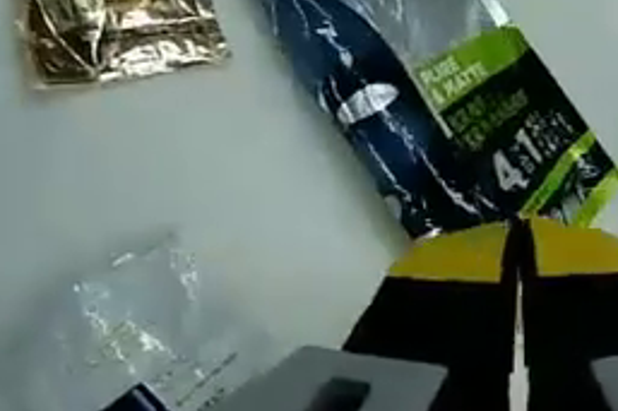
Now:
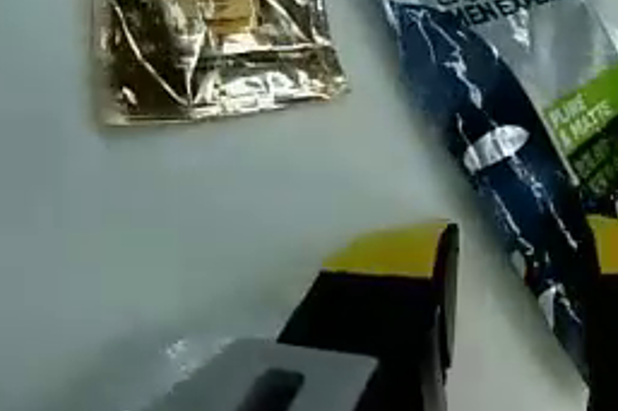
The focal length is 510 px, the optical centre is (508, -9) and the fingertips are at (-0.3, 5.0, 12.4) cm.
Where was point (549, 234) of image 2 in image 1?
[423, 181]
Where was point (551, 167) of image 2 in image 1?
[423, 120]
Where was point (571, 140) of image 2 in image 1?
[443, 97]
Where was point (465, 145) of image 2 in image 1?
[339, 101]
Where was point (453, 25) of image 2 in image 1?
out of view
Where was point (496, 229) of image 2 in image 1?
[372, 176]
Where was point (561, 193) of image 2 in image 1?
[434, 145]
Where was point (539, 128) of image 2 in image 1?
[410, 86]
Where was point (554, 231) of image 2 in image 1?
[427, 178]
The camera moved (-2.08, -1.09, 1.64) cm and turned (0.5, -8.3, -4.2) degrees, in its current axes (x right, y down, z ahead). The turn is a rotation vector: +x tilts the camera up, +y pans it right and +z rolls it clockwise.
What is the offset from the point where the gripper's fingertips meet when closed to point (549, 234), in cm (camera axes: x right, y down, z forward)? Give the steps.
Same point in image 1: (423, 181)
Lens distortion: too large to triangulate
Depth by eye ≈ 13.6 cm
Right of the camera ≈ 1.2 cm
Down from the camera ≈ 7.0 cm
From the fingertips = (right, down, depth) - fingertips = (1.2, 7.0, 13.6) - (-0.3, 5.0, 12.4) = (1.5, 2.0, 1.2) cm
Would closing now pinch that exact spot? no
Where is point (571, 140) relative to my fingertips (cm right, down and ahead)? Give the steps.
Same point in image 1: (443, 97)
Lens distortion: small
Without the rotation = (443, 97) rotated by (-0.5, 8.3, 4.2) degrees = (509, 98)
Shift in x = 509 - 571 = -62 px
Pixels from centre = 509 - 508 = 1 px
Depth = (focal length * move right - pixels from centre * move ahead) / shift = (510 * (-2.08) - 1 * 1.64) / (-62) = (-1060.8 - 1.64) / (-62) = -1062.44 / (-62) = 17.1 cm
Right of the camera ≈ 2.2 cm
Down from the camera ≈ 5.2 cm
From the fingertips = (right, down, depth) - fingertips = (2.2, 5.2, 17.1) - (-0.3, 5.0, 12.4) = (2.5, 0.2, 4.7) cm
Would closing now pinch that exact spot? no
